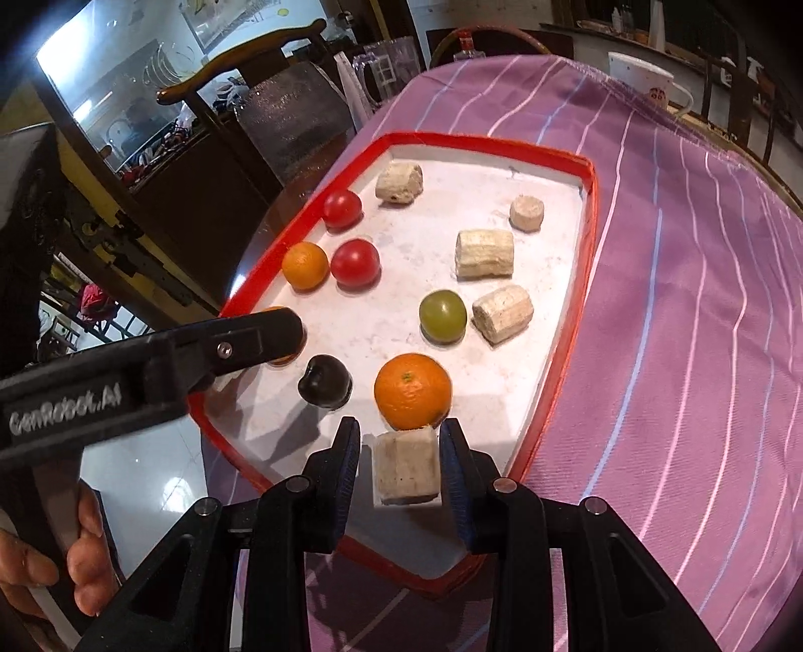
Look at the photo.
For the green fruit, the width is 2.5 cm.
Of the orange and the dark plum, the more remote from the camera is the dark plum.
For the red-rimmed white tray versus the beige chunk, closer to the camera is the beige chunk.
